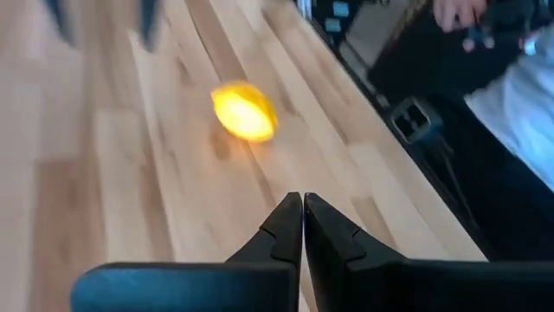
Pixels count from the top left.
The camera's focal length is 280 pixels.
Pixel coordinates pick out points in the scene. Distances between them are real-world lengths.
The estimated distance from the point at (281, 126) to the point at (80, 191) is 210 mm.
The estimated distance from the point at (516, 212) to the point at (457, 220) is 156 mm.
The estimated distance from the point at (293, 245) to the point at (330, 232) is 12 mm.
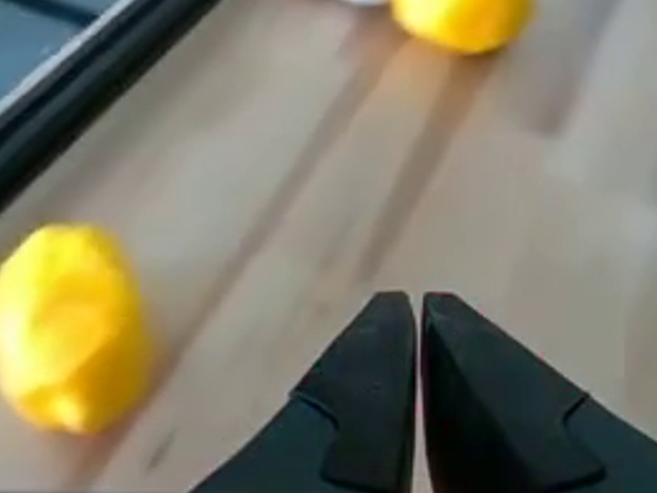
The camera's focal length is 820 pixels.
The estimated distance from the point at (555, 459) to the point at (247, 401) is 209 mm.
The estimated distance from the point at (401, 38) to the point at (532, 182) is 107 mm.
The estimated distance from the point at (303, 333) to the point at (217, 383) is 34 mm.
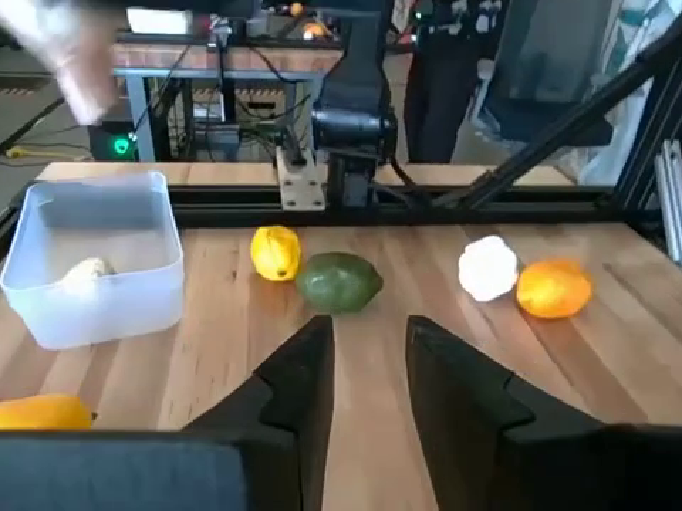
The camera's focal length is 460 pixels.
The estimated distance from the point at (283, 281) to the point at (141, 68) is 1230 mm.
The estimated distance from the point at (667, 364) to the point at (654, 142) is 288 mm.
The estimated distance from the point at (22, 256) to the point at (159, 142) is 1426 mm.
